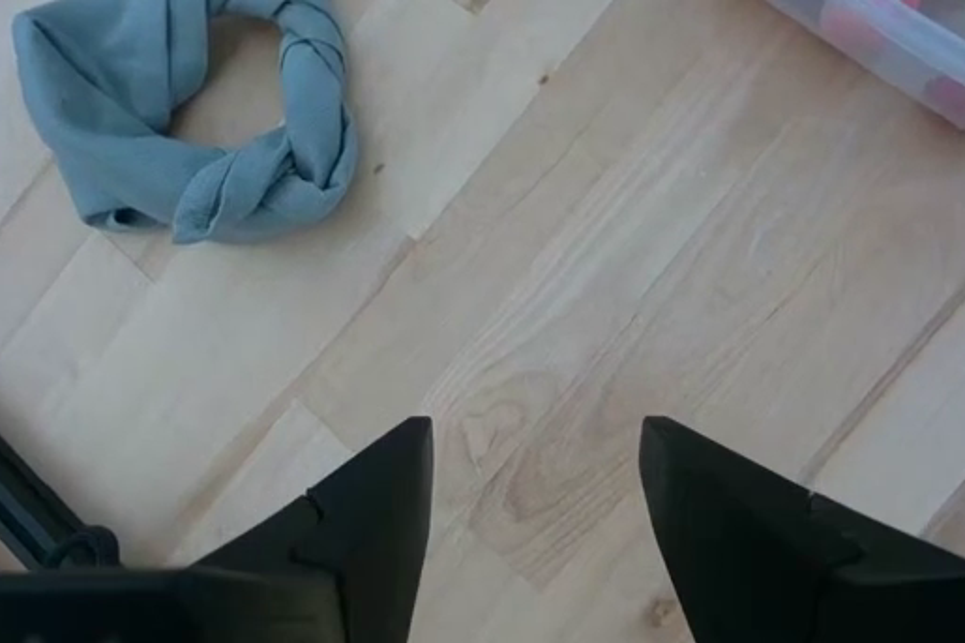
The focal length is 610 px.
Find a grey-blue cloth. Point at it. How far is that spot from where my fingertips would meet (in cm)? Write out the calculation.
Where the fingertips would meet: pixel (542, 449), depth ≈ 11.0 cm
Grey-blue cloth: pixel (113, 53), depth ≈ 27.7 cm
Ahead = object depth − fingertip depth = 27.7 − 11.0 = 16.7 cm
Right of the fingertips ≈ -18.2 cm
Down from the fingertips ≈ -15.3 cm
Total distance = √(ahead² + right² + down²) = √(16.7² + (-18.2)² + (-15.3)²) = 29.1 cm
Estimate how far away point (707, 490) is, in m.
0.08
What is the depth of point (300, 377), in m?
0.28
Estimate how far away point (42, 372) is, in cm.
30.5
